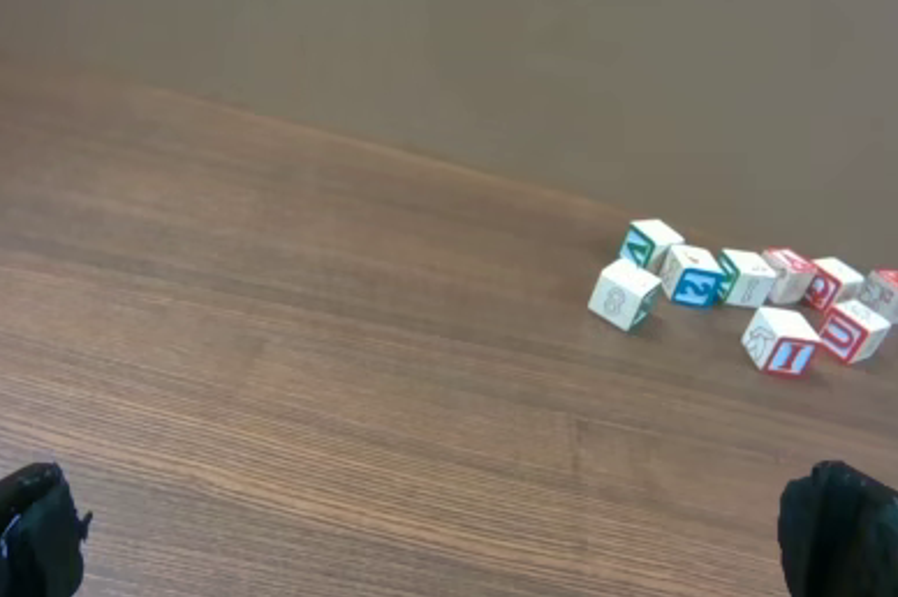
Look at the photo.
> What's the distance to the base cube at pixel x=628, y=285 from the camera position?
0.464 meters
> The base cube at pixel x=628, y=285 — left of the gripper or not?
no
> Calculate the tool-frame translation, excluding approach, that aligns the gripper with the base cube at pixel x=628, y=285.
right by 0.114 meters, then down by 0.159 meters
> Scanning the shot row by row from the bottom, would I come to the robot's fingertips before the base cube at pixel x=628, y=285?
yes
